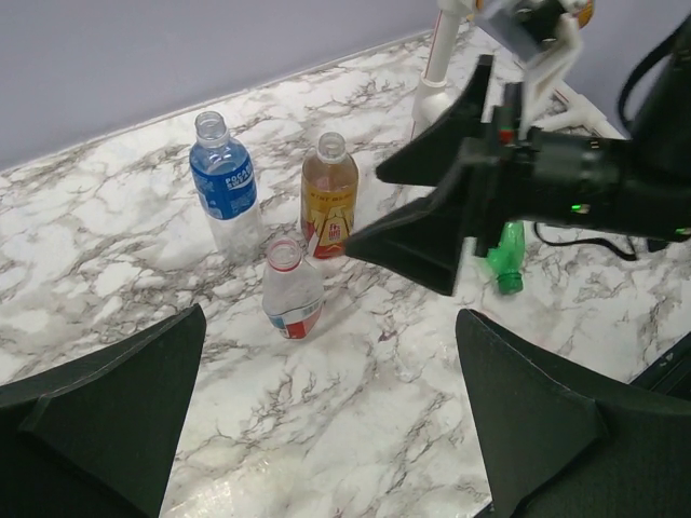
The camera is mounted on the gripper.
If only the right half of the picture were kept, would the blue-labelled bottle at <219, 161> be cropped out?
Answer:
Yes
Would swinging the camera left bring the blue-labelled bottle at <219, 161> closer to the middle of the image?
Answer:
Yes
